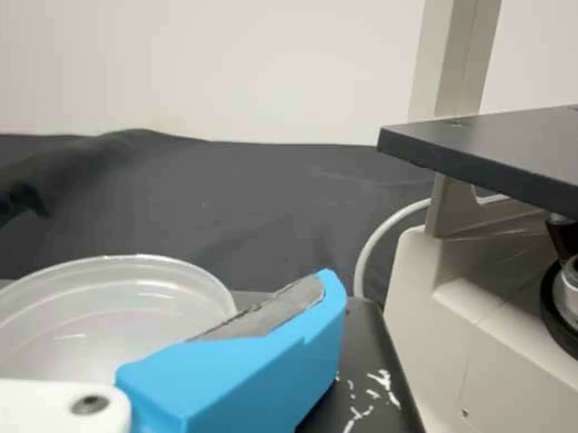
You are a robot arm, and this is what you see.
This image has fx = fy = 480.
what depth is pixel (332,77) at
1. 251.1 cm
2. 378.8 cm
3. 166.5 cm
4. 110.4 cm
4
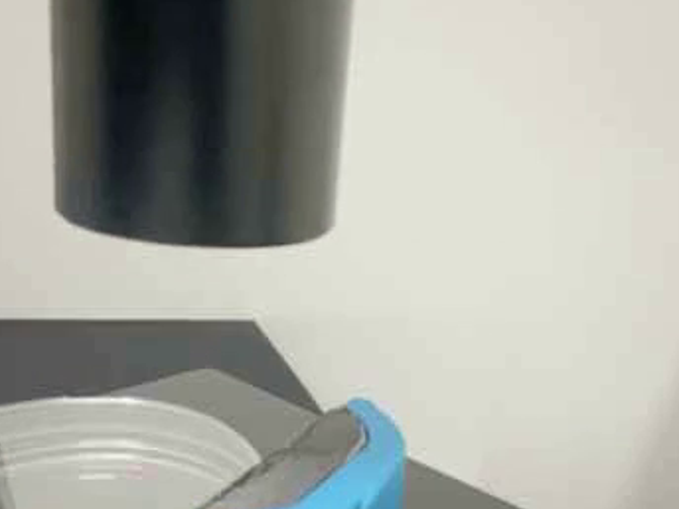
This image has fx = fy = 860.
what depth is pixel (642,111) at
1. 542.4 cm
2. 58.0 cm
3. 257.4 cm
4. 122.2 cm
2
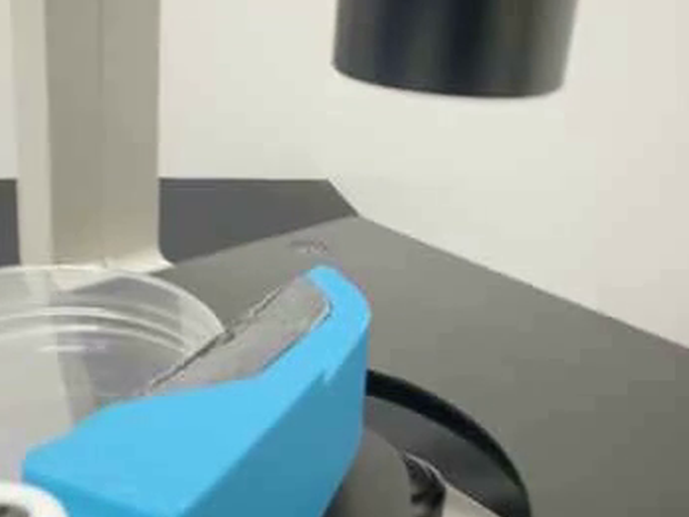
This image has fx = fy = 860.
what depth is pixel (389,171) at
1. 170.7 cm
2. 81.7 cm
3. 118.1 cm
3
